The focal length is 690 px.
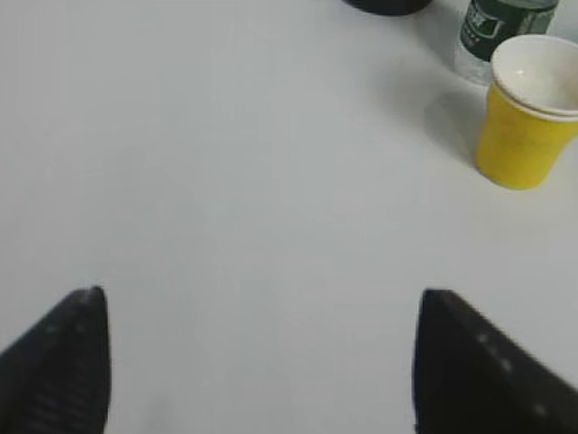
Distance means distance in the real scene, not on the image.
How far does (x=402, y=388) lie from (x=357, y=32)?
1.024 feet

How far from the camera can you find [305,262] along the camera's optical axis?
1.380 feet

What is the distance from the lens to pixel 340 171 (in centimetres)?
47.0

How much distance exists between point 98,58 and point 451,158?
0.910ft

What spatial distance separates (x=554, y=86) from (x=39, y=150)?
34.6cm

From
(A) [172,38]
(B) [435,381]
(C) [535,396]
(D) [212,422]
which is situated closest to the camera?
(C) [535,396]

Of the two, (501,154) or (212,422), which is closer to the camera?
(212,422)

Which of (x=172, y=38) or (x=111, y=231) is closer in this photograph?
(x=111, y=231)

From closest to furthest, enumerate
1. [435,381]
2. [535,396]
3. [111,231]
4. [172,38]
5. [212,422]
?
[535,396] → [435,381] → [212,422] → [111,231] → [172,38]

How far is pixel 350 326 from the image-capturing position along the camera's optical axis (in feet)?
1.298

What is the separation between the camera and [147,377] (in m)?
0.365

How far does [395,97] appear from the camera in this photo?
524mm

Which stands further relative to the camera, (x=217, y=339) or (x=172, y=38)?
(x=172, y=38)

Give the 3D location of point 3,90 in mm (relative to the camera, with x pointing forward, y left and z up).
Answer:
(492, 211, 93)

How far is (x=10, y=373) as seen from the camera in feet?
0.285

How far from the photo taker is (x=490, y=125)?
45.2cm

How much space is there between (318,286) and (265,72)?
197 millimetres

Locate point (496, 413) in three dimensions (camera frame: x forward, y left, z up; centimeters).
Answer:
(9.3, -2.6, -2.5)

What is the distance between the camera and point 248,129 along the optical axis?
1.602 ft

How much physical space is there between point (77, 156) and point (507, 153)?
28.3 centimetres

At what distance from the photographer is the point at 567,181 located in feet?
1.584

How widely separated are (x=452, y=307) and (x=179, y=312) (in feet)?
0.974

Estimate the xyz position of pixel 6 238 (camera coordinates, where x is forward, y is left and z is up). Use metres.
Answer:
(0.410, 0.170, -0.013)
